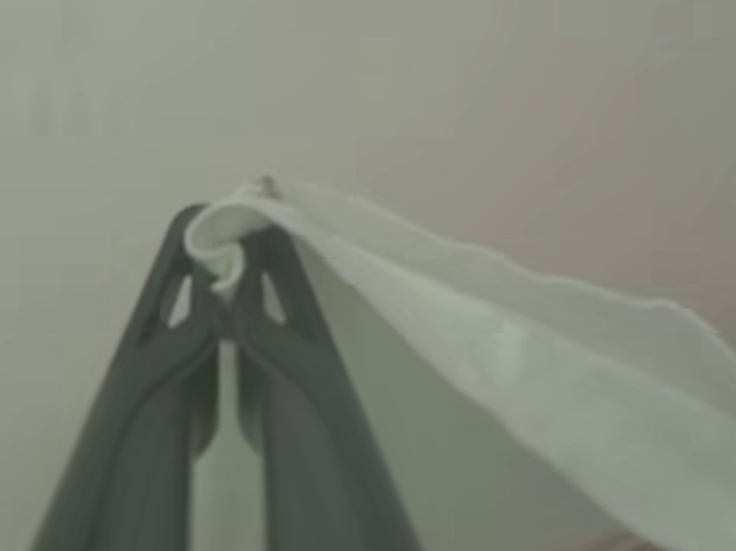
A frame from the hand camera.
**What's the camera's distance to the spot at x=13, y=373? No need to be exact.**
The depth is 12 in.

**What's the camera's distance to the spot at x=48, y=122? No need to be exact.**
The depth is 11 in.

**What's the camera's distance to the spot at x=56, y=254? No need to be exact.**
The depth is 12 in.

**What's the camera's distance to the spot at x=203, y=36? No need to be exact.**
The depth is 11 in.

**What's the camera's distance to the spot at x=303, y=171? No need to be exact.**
The depth is 12 in.

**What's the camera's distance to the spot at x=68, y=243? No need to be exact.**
The depth is 12 in.

